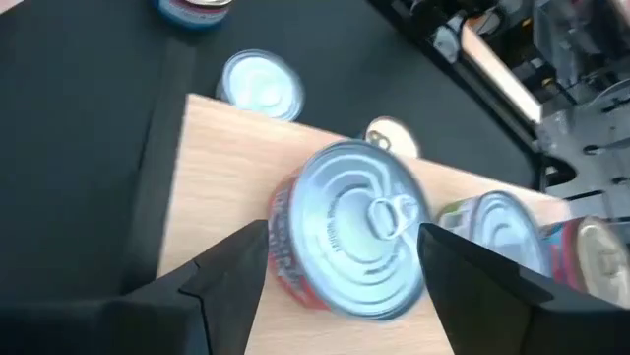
gripper pushed 0.9 inches where it points... still short of the red-sided can seen at column 359, row 227? Write 1 for yes and 0 for no.

1

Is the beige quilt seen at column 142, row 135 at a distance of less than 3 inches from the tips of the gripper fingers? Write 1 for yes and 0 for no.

I can't answer that: there isn't a beige quilt in the photo.

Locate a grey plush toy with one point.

I can't see the grey plush toy here.

